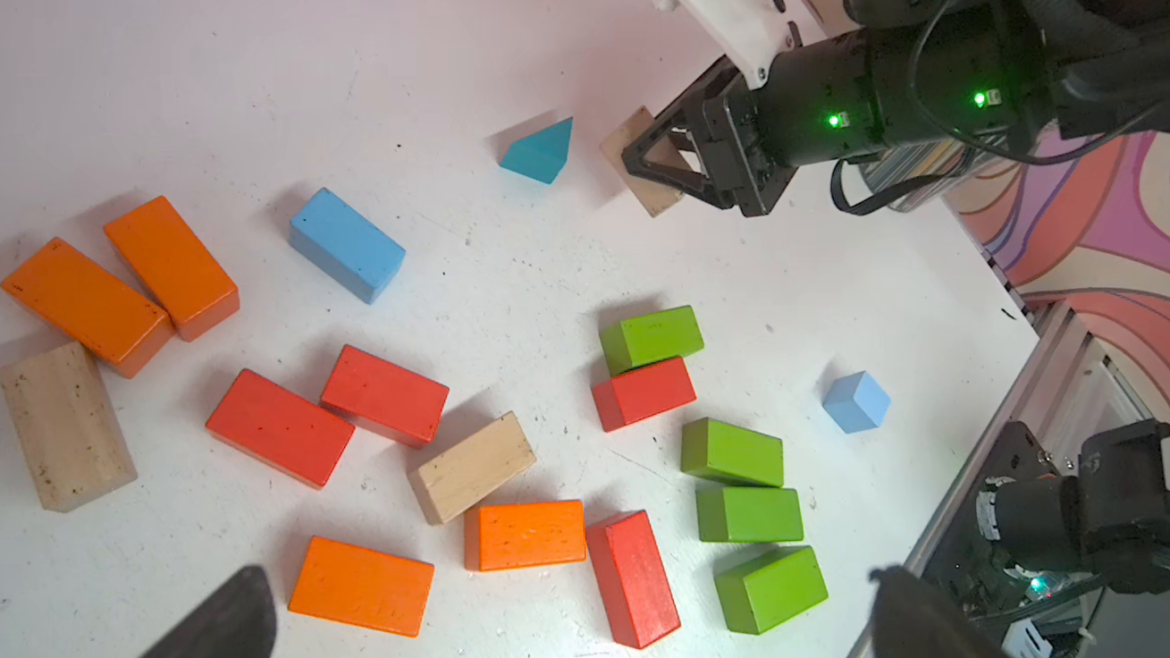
Quick check: the light blue wooden brick seen at <349, 248> wider than 0.015 m?
a: Yes
b: No
Answer: a
What's the depth to the orange brick seen at <152, 237>?
a: 0.292 m
b: 0.104 m
c: 0.062 m
d: 0.175 m
Answer: a
what's the real distance the orange brick seen at <152, 237> to the light blue wooden brick seen at <349, 248>
a: 0.092 m
b: 0.010 m
c: 0.043 m
d: 0.020 m
Answer: a
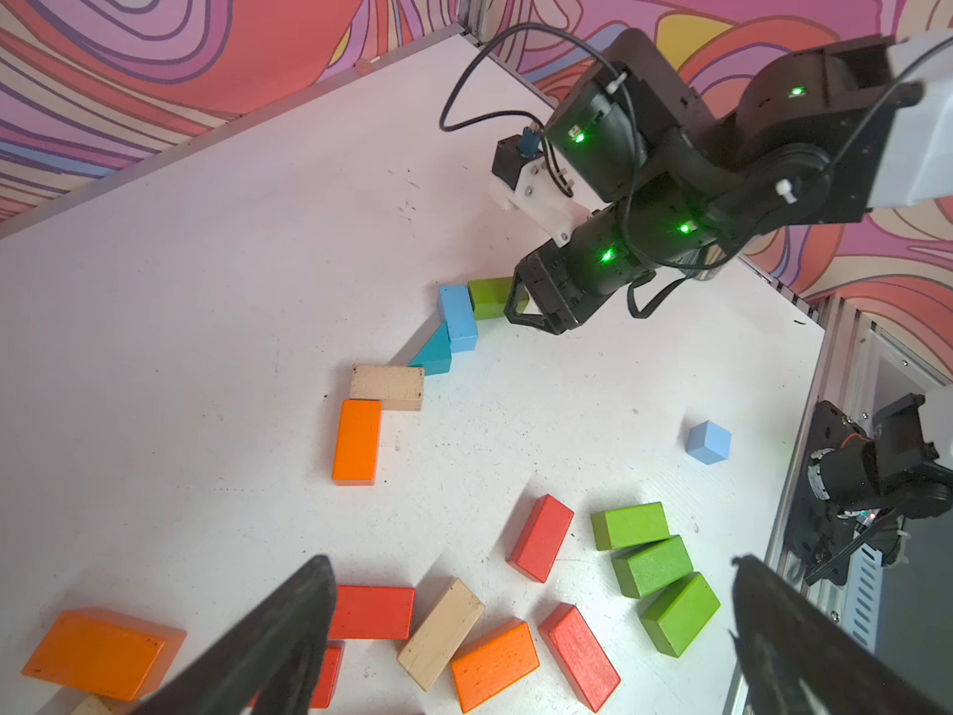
Quick check: the block seen at <424, 656> wider than 0.018 m?
a: No
b: Yes
Answer: b
What's the depth to the green brick seen at <687, 604>?
a: 0.335 m
b: 0.472 m
Answer: a
what's the real distance the block seen at <424, 656> to the blue brick seen at <710, 440>
a: 0.311 m
b: 0.158 m
c: 0.041 m
d: 0.080 m
Answer: a
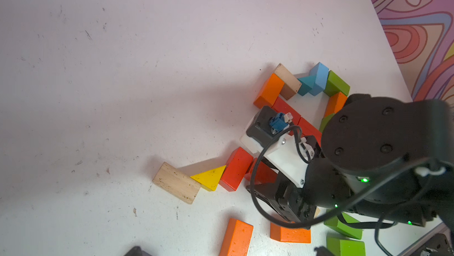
What's the depth to the plain wood block seen at <170, 180>?
a: 0.248 m
b: 0.489 m
Answer: a
what's the real distance the plain wood block seen at <170, 180> to the orange brick seen at <335, 103>
a: 0.518 m
b: 0.185 m
c: 0.261 m
d: 0.368 m
Answer: d
